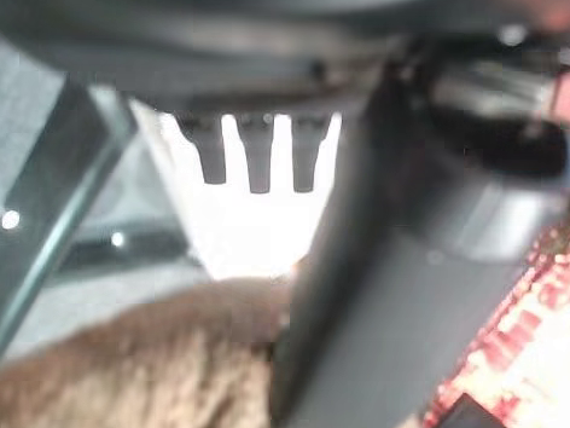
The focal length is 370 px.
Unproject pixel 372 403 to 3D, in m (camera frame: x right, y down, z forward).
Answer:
(0.018, 0.040, 0.076)

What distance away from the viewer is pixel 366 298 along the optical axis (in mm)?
61

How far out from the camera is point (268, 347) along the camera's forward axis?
9.5cm

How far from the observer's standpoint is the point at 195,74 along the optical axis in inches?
2.42

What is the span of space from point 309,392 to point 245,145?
0.288 feet

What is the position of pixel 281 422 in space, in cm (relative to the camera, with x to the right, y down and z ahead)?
(-0.1, 5.1, 8.8)

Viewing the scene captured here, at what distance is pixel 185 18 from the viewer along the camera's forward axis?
48mm

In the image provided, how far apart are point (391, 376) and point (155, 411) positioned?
0.186 feet

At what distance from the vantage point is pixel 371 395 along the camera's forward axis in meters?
0.07

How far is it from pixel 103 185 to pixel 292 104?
27.5 centimetres

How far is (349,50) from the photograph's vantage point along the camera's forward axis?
0.177 ft

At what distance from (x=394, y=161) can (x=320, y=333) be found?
0.04 m

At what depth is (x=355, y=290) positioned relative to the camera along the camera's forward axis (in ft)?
0.20

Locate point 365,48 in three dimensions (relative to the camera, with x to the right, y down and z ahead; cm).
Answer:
(1.2, -2.4, 5.4)

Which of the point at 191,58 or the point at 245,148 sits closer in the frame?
the point at 191,58

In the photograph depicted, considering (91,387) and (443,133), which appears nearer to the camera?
(443,133)

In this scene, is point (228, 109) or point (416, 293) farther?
point (228, 109)

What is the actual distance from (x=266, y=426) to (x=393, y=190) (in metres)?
0.07

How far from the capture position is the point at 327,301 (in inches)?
2.62

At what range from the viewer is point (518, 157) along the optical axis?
0.164 feet

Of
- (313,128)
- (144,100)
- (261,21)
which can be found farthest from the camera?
(313,128)

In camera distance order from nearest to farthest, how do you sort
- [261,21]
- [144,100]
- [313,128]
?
[261,21]
[144,100]
[313,128]
